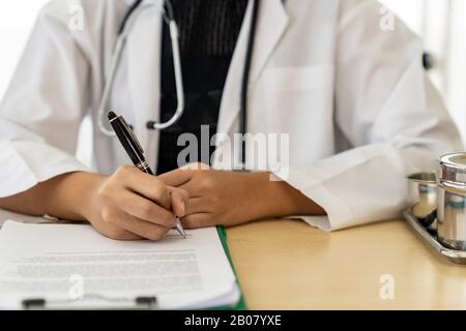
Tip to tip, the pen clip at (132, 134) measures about 0.04 m.
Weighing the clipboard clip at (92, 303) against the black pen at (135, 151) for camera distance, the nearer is the clipboard clip.
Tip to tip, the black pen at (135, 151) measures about 0.14 m.
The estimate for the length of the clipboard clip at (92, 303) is 0.11 m.
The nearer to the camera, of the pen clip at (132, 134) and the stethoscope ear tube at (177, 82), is the pen clip.
